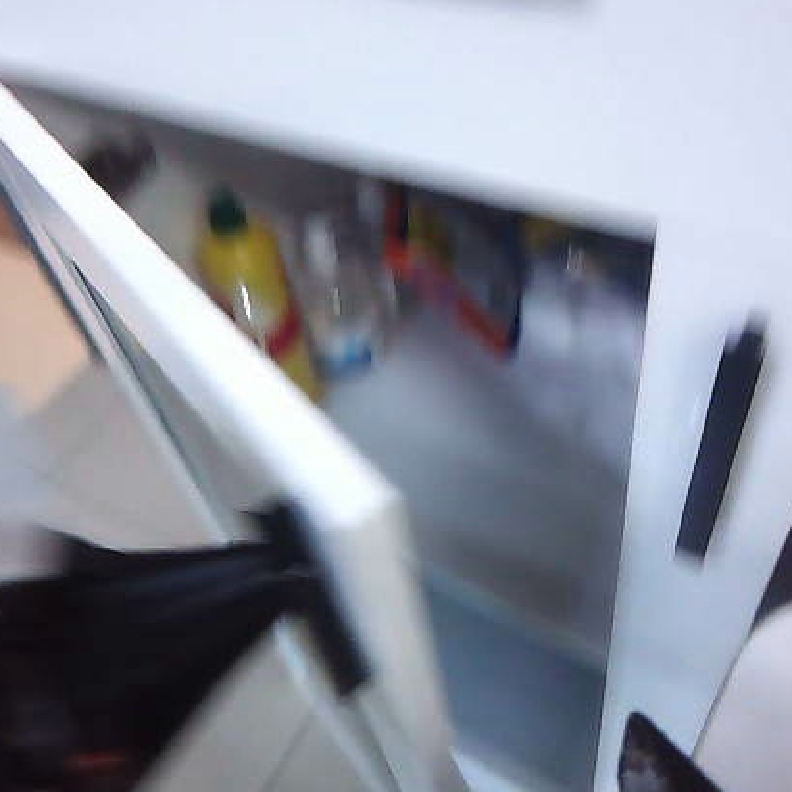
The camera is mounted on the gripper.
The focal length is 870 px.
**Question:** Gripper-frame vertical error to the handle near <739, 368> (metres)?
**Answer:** 0.064 m down.

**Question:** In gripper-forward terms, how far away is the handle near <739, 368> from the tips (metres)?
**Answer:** 0.192 m.

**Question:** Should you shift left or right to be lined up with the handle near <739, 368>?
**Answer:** Right.

